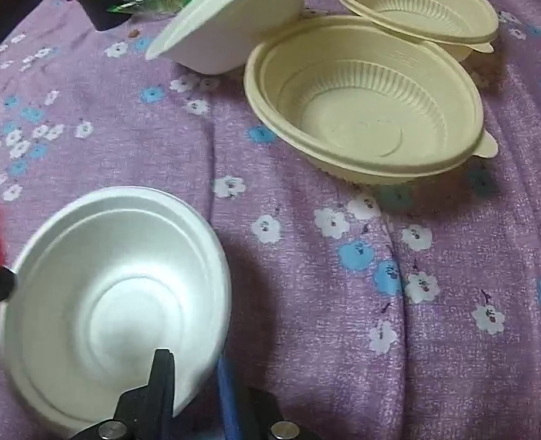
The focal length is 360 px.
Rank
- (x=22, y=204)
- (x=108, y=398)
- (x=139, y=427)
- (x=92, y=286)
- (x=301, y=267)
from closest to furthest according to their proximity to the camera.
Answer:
(x=139, y=427)
(x=108, y=398)
(x=92, y=286)
(x=301, y=267)
(x=22, y=204)

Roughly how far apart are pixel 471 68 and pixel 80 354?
1.186 ft

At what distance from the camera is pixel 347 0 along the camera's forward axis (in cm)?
24.1

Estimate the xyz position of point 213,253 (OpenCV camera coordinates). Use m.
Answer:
(-0.023, 0.014, 0.148)

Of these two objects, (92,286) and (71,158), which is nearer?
(92,286)

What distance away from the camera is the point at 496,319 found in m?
0.17

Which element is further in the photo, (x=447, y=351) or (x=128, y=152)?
(x=128, y=152)

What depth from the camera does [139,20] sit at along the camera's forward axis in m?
0.37

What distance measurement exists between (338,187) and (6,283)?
0.19 m

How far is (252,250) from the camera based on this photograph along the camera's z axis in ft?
0.69

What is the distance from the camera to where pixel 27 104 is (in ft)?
1.08

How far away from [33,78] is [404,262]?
444 millimetres

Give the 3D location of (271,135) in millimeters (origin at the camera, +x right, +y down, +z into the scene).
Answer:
(2, -59, 249)

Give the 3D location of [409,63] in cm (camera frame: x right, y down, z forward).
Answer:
(10.7, -11.6, 23.7)

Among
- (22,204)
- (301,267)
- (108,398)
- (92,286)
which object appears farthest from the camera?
(22,204)

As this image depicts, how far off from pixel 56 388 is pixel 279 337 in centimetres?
11.5

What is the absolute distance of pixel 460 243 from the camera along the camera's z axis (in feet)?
0.65

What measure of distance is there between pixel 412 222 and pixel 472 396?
105 millimetres

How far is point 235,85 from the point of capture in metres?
0.28

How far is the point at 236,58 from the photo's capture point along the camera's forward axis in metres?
0.24

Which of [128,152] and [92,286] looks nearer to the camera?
[92,286]

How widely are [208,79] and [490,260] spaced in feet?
0.83

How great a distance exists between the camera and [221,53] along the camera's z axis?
0.23 meters
